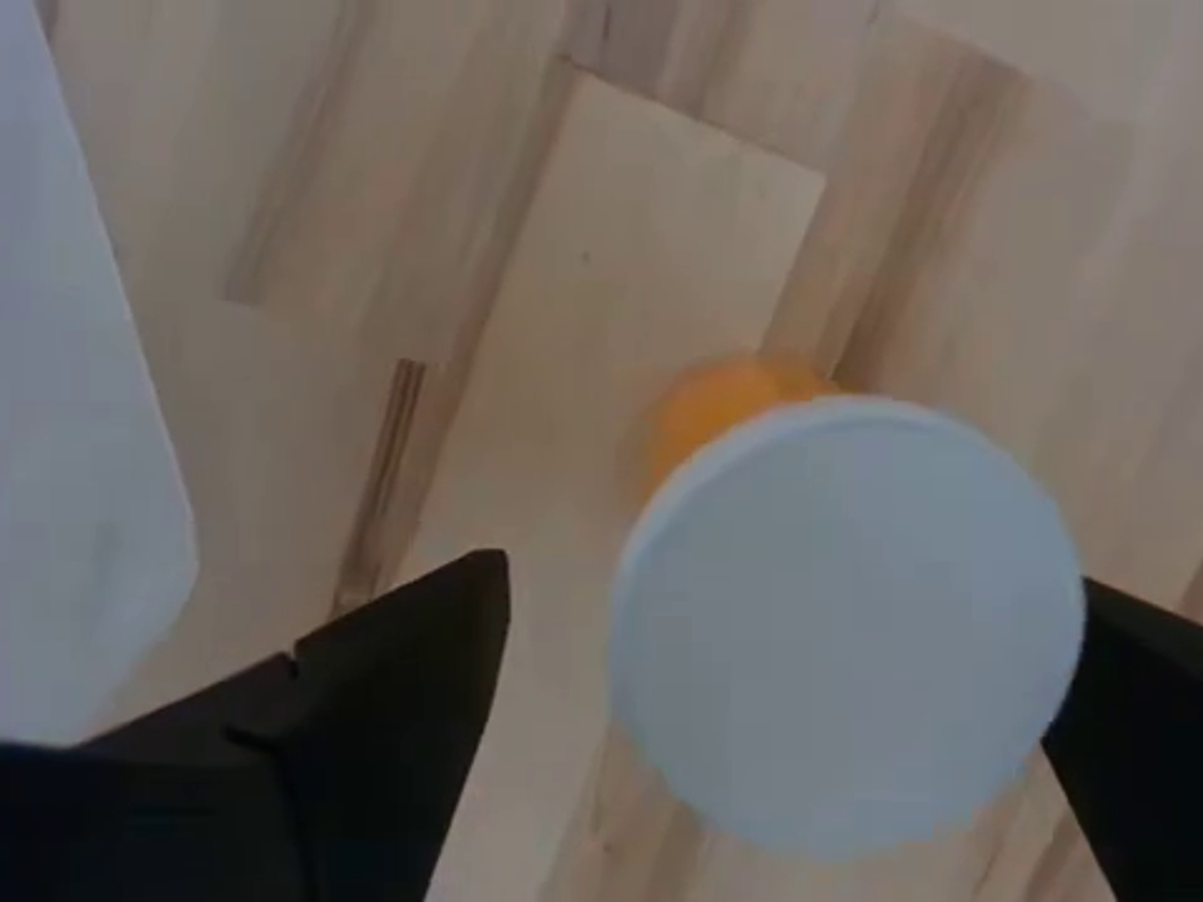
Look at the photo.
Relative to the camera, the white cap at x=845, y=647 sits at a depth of 7 cm.
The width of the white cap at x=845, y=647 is 4 cm.
